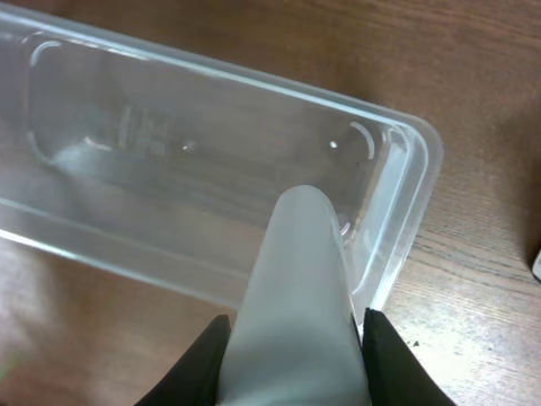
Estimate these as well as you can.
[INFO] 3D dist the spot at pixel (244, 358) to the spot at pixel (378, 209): 24 cm
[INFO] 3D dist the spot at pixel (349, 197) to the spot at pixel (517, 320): 18 cm
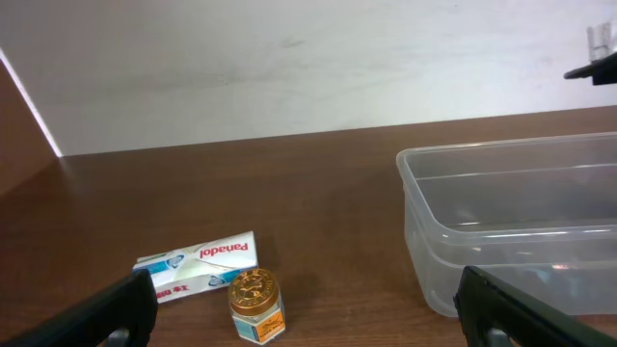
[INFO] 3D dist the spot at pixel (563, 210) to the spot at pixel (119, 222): 55 cm
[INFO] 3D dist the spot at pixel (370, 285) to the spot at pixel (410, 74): 42 cm
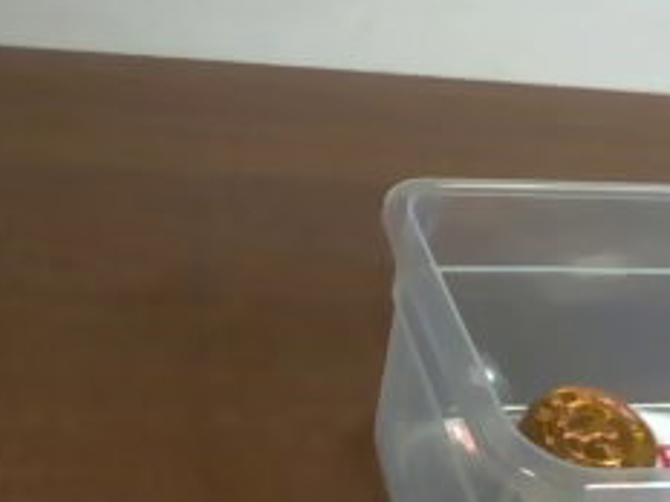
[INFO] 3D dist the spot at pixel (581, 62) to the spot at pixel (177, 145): 31 cm
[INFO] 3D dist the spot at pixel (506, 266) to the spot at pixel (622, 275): 5 cm
